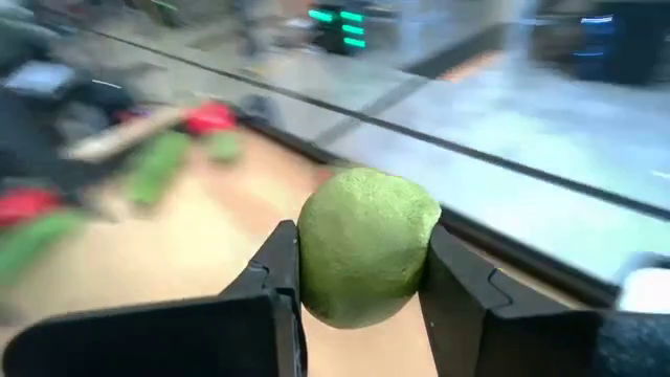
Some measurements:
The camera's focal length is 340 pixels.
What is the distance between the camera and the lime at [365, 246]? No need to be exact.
0.09 metres
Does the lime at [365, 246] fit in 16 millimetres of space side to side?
No
